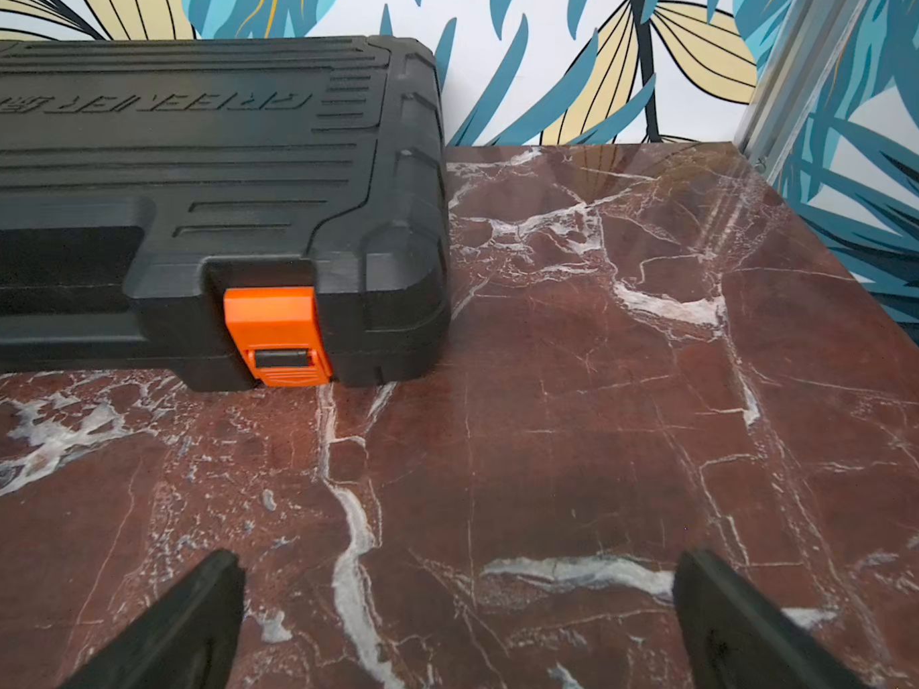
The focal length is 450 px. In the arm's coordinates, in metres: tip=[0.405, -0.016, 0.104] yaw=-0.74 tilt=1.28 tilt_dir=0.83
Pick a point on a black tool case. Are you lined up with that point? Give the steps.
Black tool case: pixel (60, 190)
Spot straight below the gripper: (458, 672)
Gap right in the picture ~ -0.190 m
Gap up in the picture ~ 0.155 m
Picture right, in the arm's axes = (cos(yaw), sin(yaw)) = (cos(-0.74), sin(-0.74)) = (0.738, -0.674)
Picture up, in the arm's axes = (-sin(yaw), cos(yaw)) = (0.674, 0.738)
Move = gap right * picture right + gap up * picture up = -0.190 * (0.738, -0.674) + 0.155 * (0.674, 0.738) = (-0.036, 0.242) m
Goal = tip + move = (0.405, -0.016) + (-0.036, 0.242) = (0.369, 0.226) m
Length of the move = sqrt((-0.036)**2 + 0.242**2) = 0.245 m
Lined up (within 0.02 m)? 0.245 >= 0.02, so no
